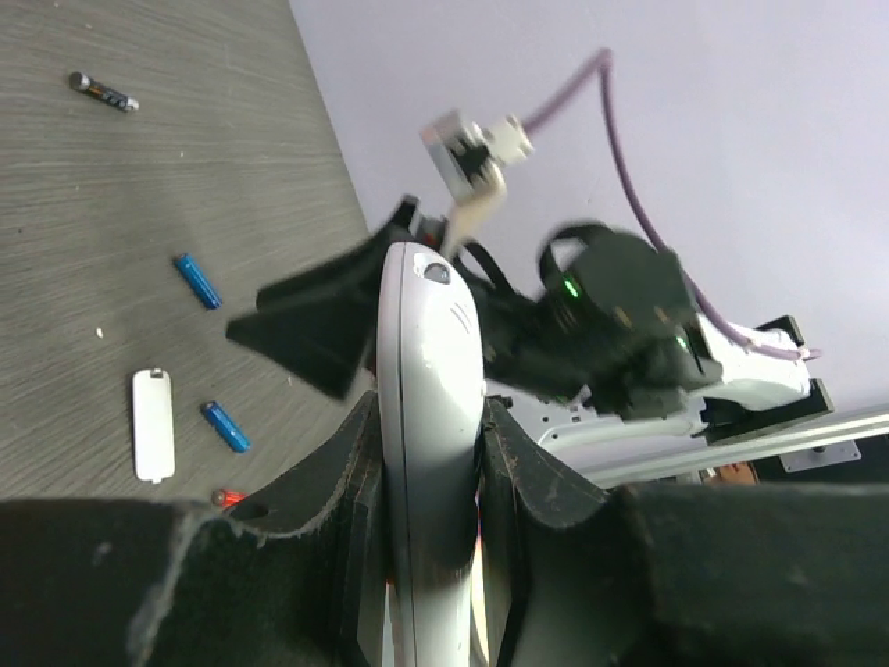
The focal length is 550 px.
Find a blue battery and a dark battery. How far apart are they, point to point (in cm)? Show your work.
Blue battery: at (186, 264), depth ~ 36.2 cm
Dark battery: at (78, 79), depth ~ 31.4 cm
Difference in the image plane ~ 10.9 cm
Depth difference = 36.2 - 31.4 = 4.8 cm
Total distance = sqrt(difference in the image plane**2 + depth difference**2) = sqrt(10.9**2 + 4.8**2) = 11.9 cm
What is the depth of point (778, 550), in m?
0.032
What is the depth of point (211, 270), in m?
0.399
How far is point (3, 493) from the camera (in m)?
0.222
